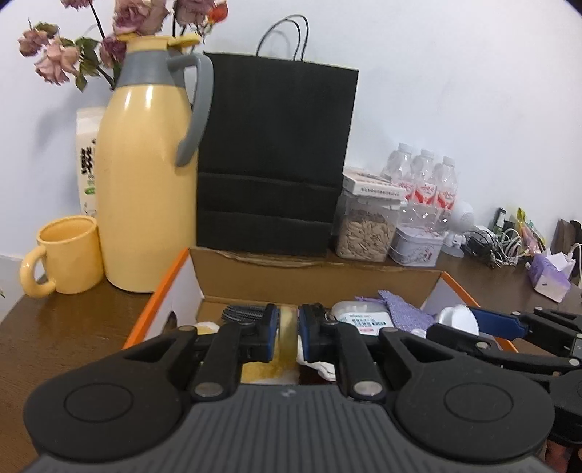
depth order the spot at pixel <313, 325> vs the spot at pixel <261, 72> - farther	The spot at pixel <261, 72>
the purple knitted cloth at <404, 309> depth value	27 centimetres
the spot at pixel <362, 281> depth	32 centimetres
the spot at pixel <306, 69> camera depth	36 centimetres
